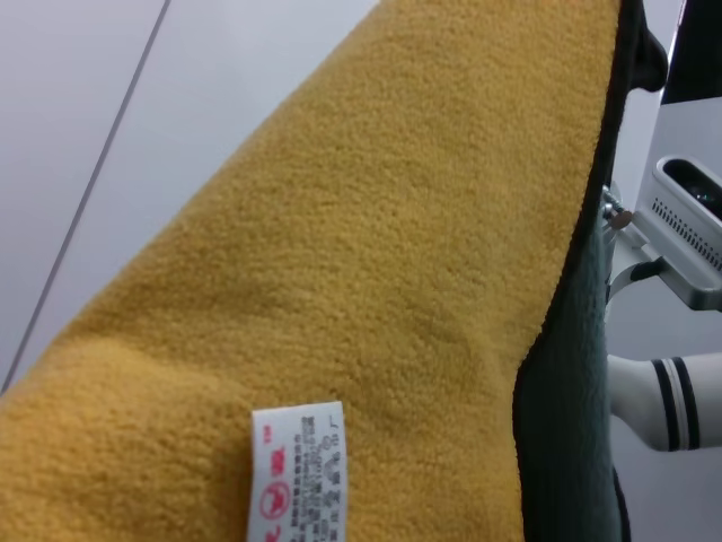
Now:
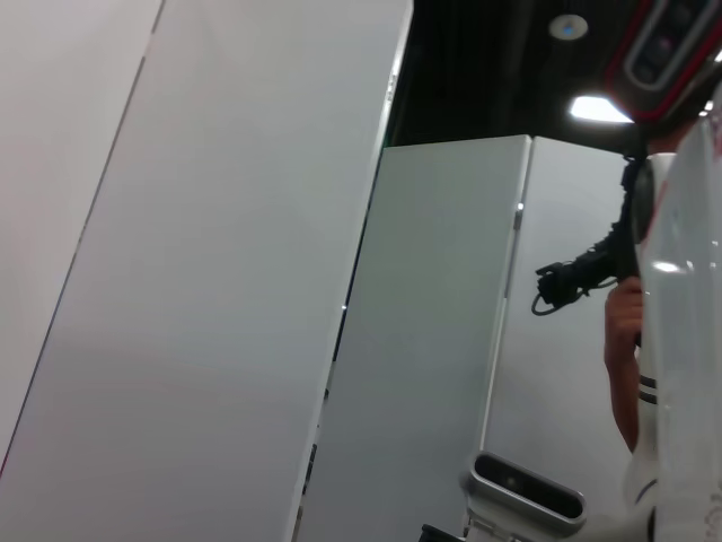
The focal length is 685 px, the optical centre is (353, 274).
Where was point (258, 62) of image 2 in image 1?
out of view
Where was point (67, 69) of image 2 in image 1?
out of view
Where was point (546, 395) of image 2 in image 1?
out of view
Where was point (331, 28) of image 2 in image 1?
out of view
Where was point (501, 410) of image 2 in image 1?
out of view
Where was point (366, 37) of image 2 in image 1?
out of view
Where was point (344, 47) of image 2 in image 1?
out of view
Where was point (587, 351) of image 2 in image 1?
out of view
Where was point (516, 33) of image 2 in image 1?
out of view
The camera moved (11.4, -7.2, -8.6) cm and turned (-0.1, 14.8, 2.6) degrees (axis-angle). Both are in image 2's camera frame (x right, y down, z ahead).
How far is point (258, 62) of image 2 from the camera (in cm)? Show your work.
Match in image 1: out of view, so can't triangulate
Depth ≈ 106.8 cm
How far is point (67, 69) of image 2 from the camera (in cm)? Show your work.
Match in image 1: out of view, so can't triangulate
Depth ≈ 89.3 cm
